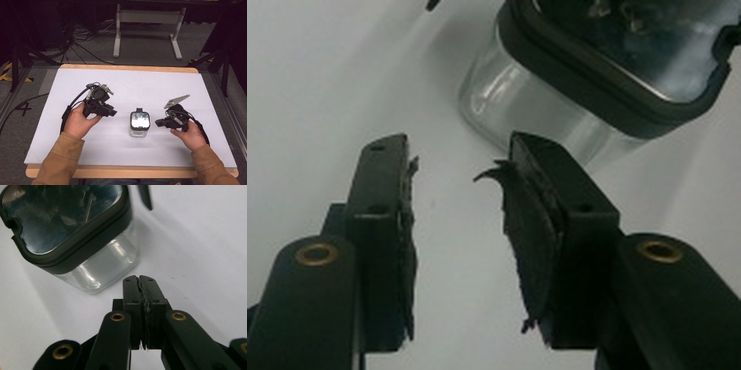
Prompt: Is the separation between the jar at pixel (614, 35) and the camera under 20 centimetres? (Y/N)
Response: Y.

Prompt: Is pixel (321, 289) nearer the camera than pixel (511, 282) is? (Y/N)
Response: Y.

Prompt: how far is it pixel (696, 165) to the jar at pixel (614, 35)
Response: 12.8 centimetres.

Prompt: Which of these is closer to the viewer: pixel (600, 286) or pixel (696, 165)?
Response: Pixel (600, 286).

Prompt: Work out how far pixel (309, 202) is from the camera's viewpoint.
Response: 20.5 centimetres.

